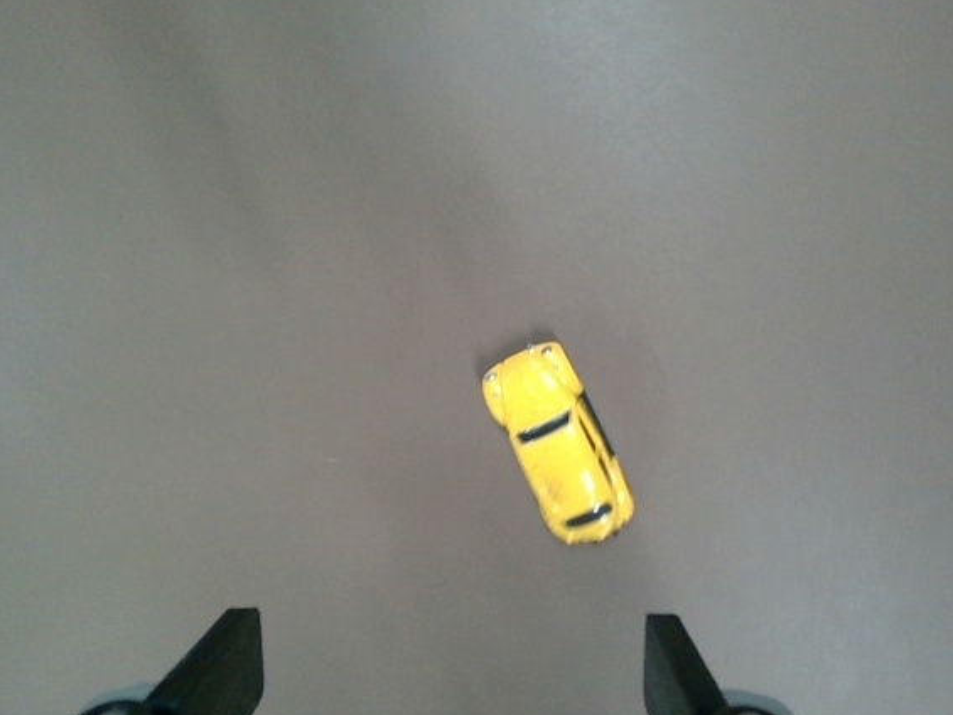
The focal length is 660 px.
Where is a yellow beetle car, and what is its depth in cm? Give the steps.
Position in the image: (533, 390)
Opposite edges: (515, 355), (606, 537)
Size in pixels = √((606 − 515)² + (537 − 355)²) = 203 px
Physical size ≈ 10.2 cm
Distance = focal length × physical size ÷ size in pixels = 660 × 10.2 ÷ 203 = 33.2 cm
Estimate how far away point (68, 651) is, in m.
0.404
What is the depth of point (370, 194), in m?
0.341
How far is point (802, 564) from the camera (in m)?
0.339
